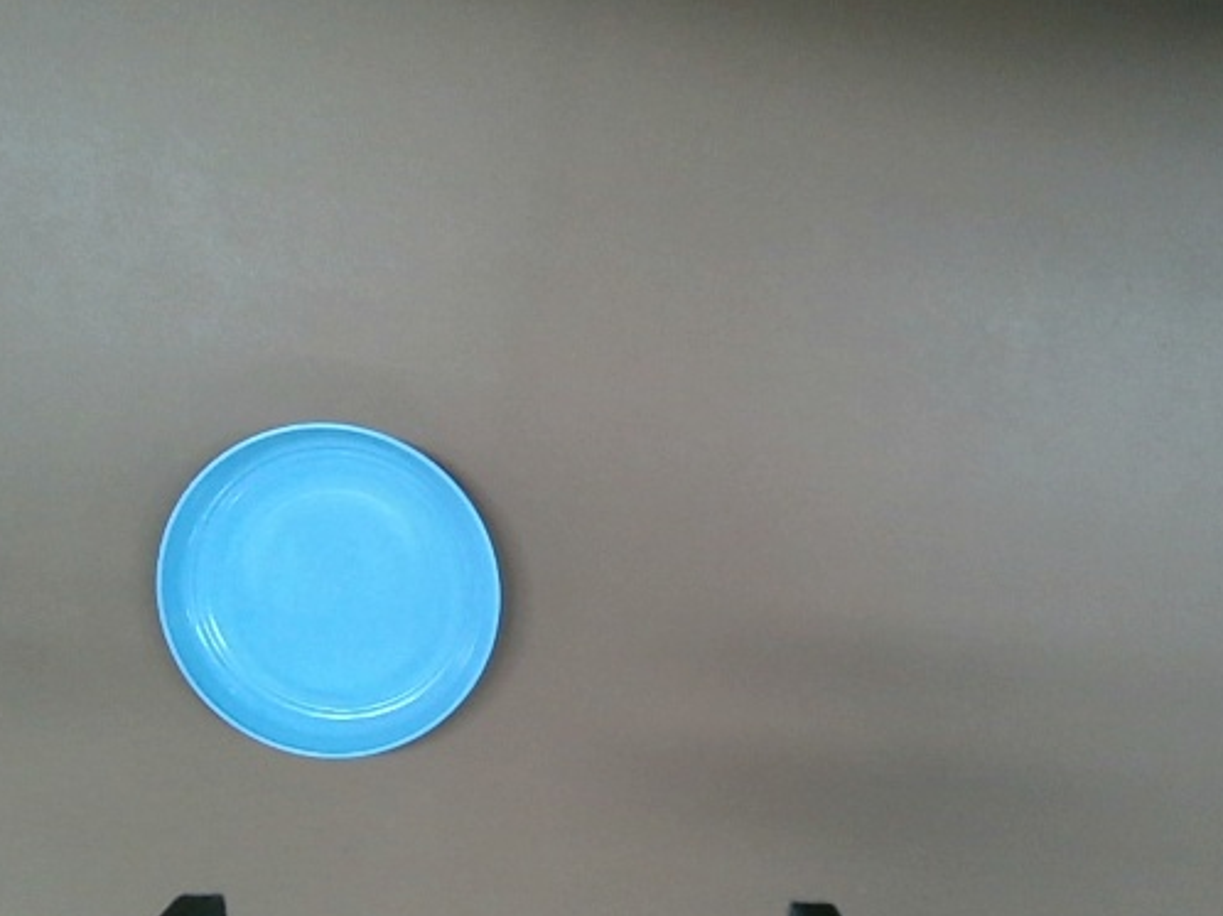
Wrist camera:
Measured across, the blue plate at (330, 580) comes to 199 millimetres.
